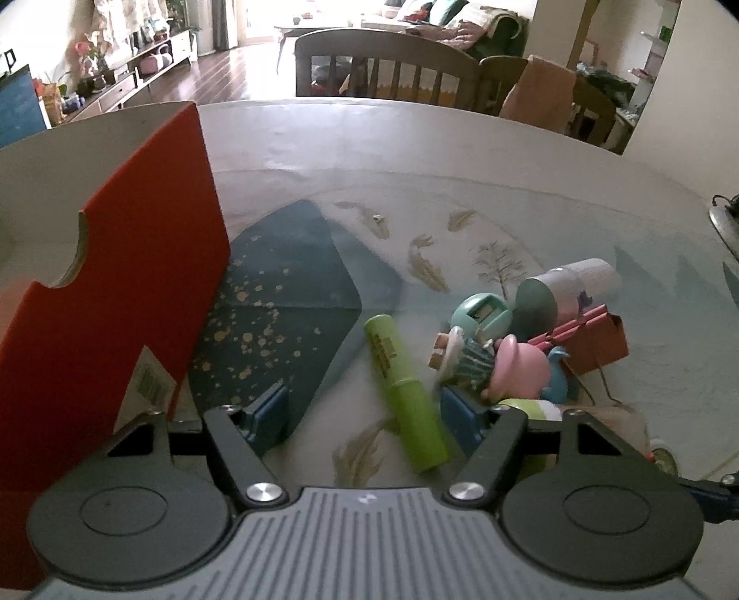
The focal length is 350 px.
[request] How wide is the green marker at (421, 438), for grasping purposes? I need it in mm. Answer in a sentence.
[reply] Side to side, the width of the green marker at (421, 438) is about 19 millimeters.
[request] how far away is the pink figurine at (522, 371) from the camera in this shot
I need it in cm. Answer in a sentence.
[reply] The pink figurine at (522, 371) appears at a camera distance of 15.4 centimeters.
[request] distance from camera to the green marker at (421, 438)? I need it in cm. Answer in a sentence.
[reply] From where the picture was taken, the green marker at (421, 438) is about 14.7 centimeters away.
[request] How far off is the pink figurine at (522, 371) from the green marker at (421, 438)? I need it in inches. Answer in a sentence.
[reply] As the crow flies, the green marker at (421, 438) to the pink figurine at (522, 371) is 2.3 inches.
